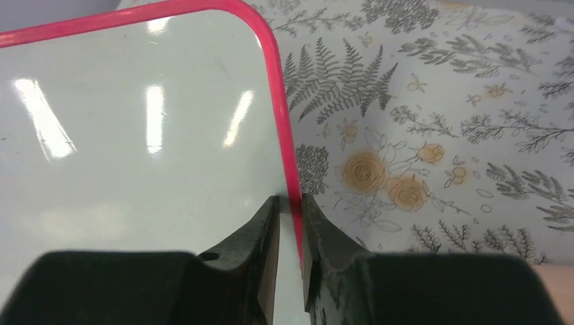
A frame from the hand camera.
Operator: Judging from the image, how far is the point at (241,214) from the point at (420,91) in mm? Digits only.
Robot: 202
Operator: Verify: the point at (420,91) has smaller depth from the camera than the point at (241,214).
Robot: no
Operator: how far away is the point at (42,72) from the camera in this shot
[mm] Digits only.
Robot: 140
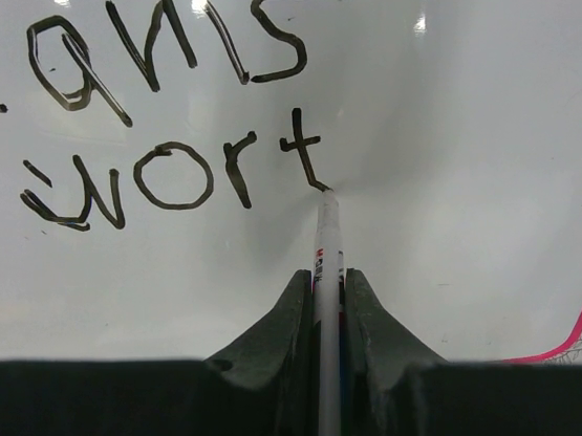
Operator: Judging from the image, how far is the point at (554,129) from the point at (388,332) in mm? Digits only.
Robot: 125
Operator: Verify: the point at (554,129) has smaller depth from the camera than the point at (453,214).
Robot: yes
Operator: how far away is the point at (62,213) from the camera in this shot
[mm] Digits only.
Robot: 195
